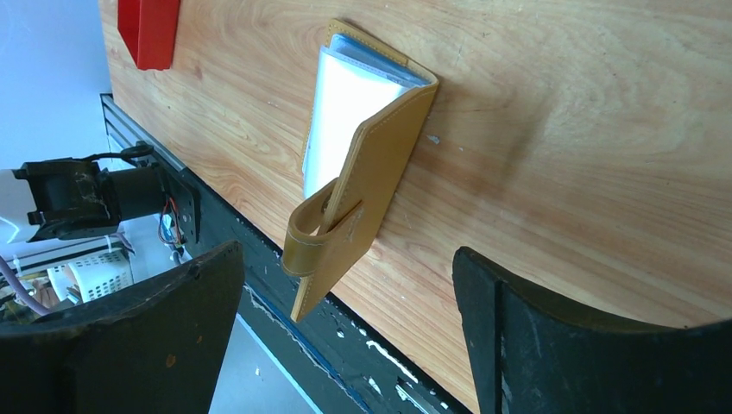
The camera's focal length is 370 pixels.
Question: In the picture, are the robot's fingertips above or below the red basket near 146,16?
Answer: Below.

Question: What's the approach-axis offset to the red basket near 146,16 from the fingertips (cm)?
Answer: 27.0 cm.

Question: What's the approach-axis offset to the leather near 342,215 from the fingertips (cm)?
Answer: 1.4 cm.

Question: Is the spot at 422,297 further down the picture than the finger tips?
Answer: Yes.

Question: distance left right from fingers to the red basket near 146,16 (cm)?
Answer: Left 19.6 cm.

